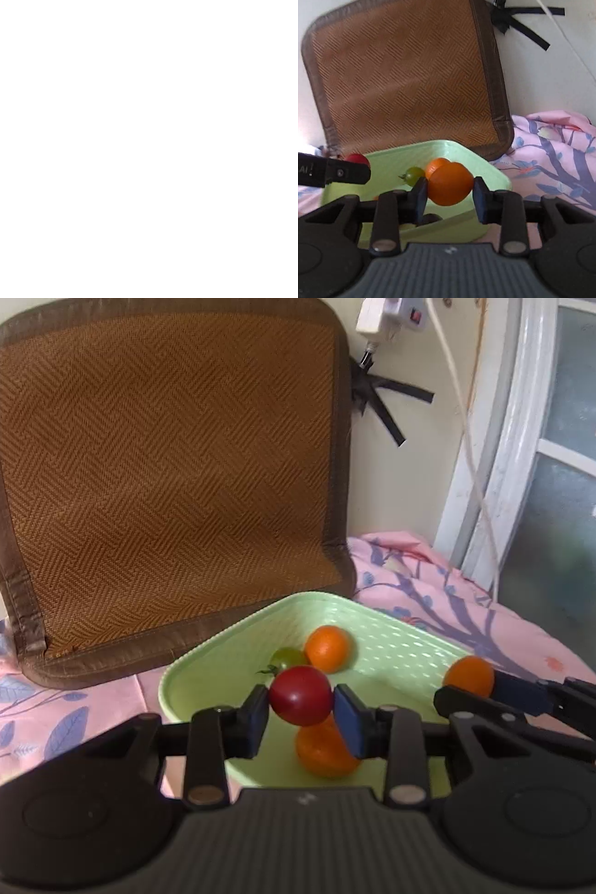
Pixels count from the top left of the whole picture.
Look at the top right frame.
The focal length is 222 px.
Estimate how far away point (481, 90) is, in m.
0.395
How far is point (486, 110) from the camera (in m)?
0.408
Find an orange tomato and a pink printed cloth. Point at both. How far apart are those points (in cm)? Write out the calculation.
Orange tomato: at (450, 184), depth ≈ 13.2 cm
Pink printed cloth: at (587, 177), depth ≈ 25.5 cm
Gap in the image plane ≈ 19.2 cm
Depth gap = 25.5 − 13.2 = 12.3 cm
Straight-line distance = √(gap in the image plane² + depth gap²) = √(19.2² + 12.3²) = 22.8 cm
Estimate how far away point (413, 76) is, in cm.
39.0
